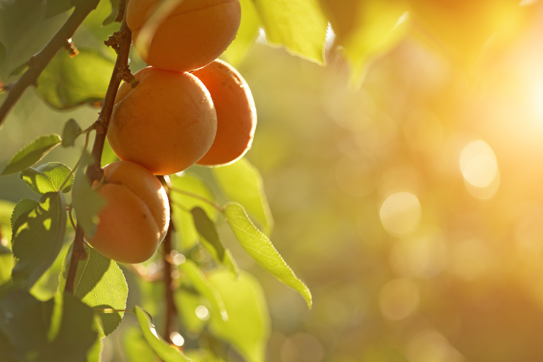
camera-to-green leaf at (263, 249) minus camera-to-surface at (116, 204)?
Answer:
0.044 m.
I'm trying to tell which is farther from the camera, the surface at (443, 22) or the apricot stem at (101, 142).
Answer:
The apricot stem at (101, 142).
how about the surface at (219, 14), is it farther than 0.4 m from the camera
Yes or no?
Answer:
No.
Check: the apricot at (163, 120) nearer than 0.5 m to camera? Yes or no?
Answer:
Yes.
